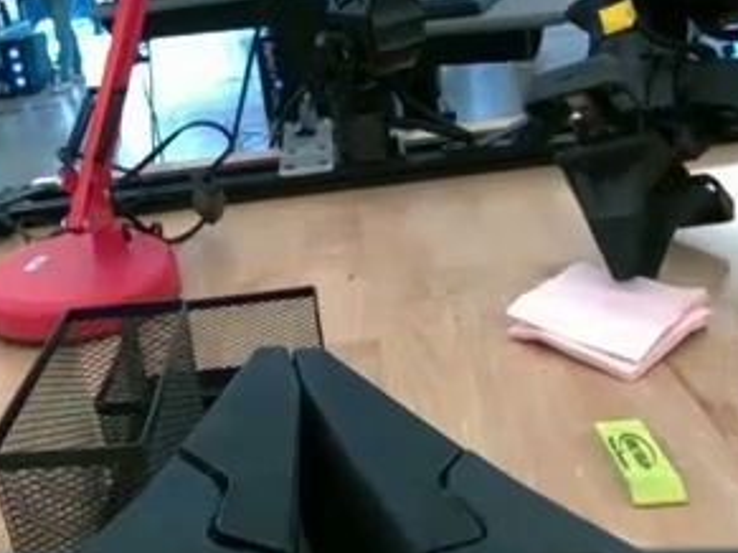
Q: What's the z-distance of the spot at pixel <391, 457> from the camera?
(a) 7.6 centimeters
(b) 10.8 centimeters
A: (a)
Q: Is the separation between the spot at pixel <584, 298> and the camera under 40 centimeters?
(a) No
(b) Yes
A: (a)
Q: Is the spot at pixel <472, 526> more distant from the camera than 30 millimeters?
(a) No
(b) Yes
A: (b)
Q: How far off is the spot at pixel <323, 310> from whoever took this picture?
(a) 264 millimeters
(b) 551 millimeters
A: (b)
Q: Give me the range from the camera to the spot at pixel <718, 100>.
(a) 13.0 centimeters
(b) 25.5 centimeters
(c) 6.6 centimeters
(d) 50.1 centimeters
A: (d)
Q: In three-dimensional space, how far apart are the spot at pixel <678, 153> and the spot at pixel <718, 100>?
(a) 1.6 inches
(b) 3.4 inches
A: (a)
